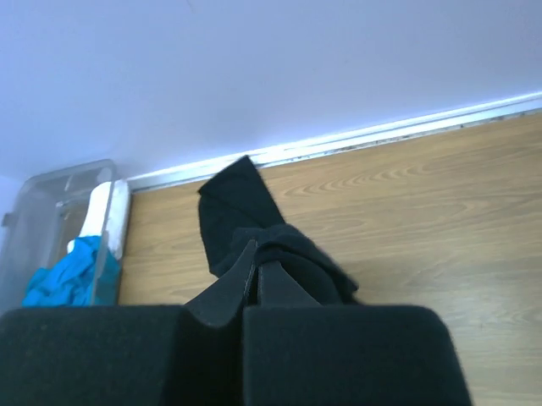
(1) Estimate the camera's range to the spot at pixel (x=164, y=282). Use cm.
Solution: 65.9cm
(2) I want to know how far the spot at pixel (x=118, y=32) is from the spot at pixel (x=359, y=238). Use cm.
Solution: 45.3cm
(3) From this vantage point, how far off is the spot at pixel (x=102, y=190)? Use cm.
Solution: 76.2cm
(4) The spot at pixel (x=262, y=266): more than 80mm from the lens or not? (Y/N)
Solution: Y
